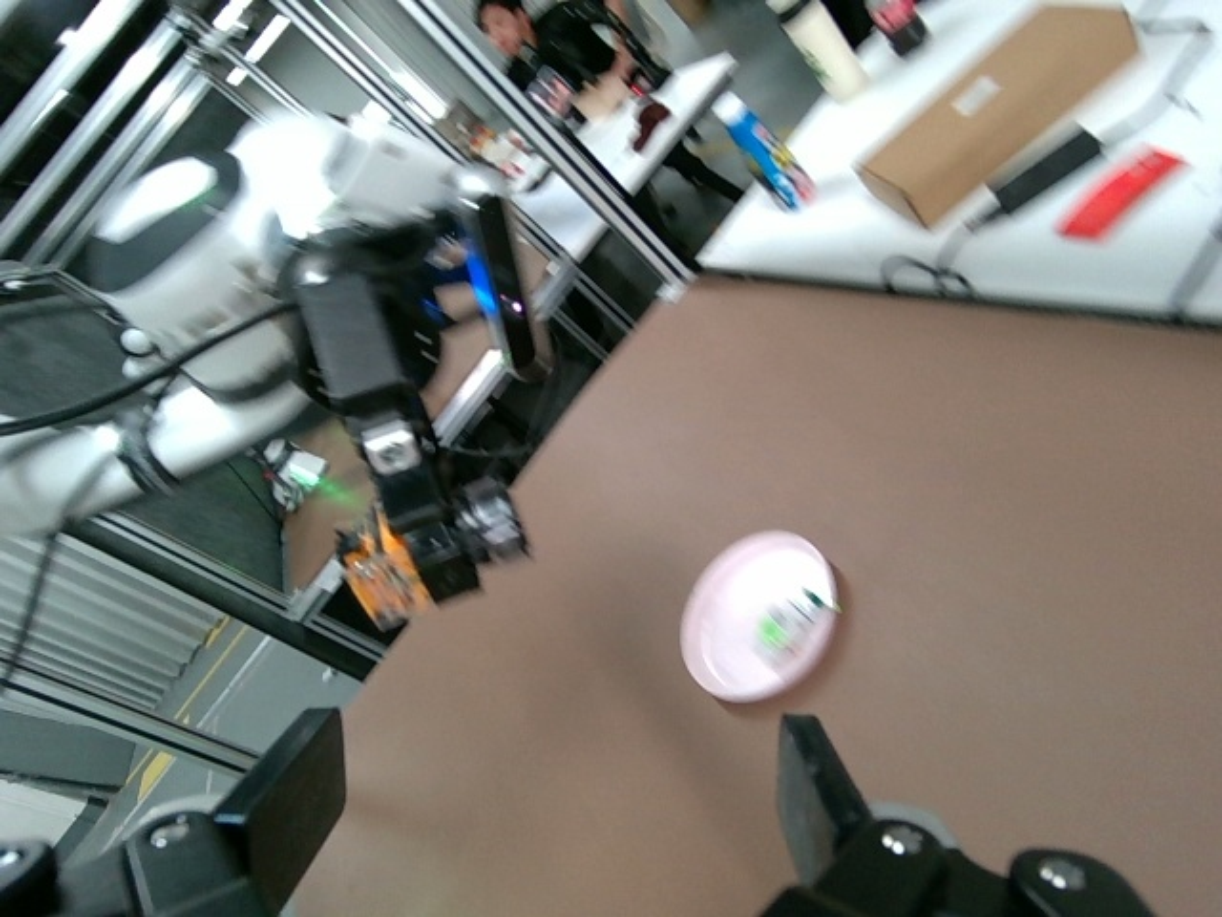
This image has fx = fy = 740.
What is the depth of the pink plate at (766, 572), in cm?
75.7
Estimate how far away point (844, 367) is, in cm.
90.7
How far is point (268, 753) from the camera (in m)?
0.13
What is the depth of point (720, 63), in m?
1.99
